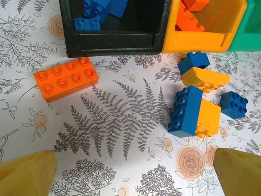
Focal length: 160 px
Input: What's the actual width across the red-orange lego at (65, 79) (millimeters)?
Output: 35 millimeters.
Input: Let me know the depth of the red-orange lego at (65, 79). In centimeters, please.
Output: 17.8 centimeters.
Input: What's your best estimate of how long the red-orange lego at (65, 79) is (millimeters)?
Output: 63 millimeters.
